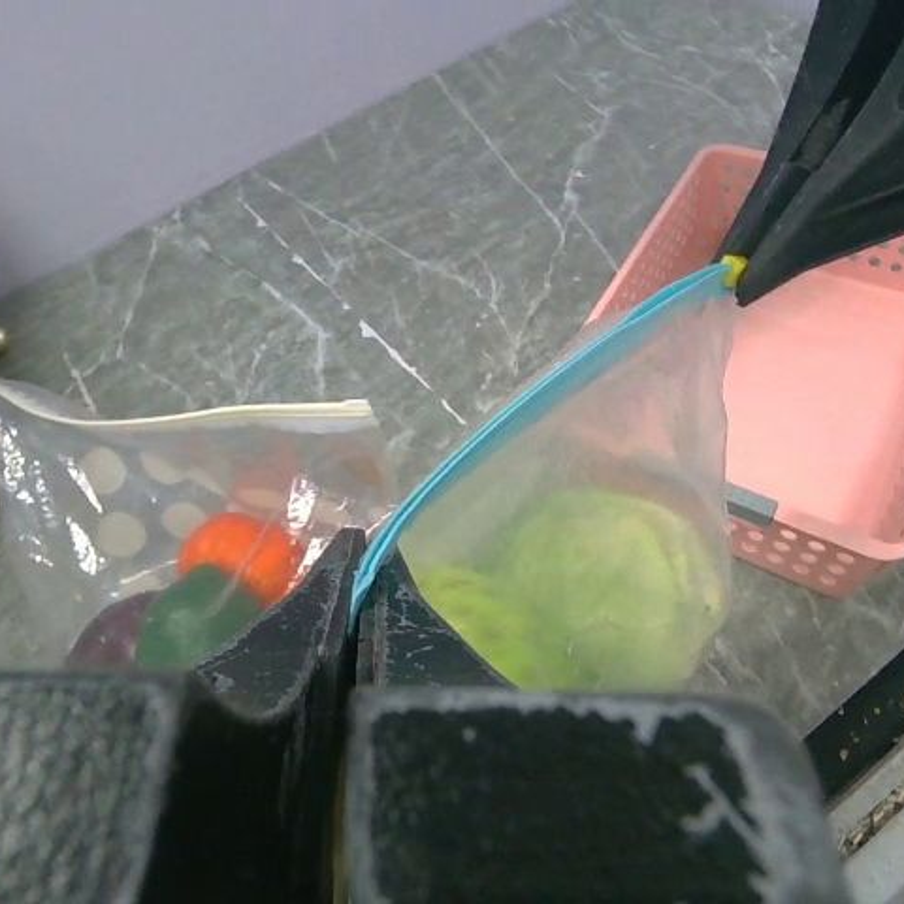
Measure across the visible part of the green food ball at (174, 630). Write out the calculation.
Actual span ≈ 6.0 cm
Opposite edges: (136, 658), (238, 586)
Span in pixels = √((238 - 136)² + (658 - 586)²) = 125 px
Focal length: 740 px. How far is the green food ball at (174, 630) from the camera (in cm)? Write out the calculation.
Distance = focal length × actual span / span in pixels = 740 × 6.0 / 125 = 35.5 cm
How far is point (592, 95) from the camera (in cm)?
75.7
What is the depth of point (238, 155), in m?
0.758
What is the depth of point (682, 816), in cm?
3.0
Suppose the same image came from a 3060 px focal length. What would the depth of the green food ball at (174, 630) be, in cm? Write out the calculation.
Distance = focal length × actual span / span in pixels = 3060 × 6.0 / 125 = 146.9 cm
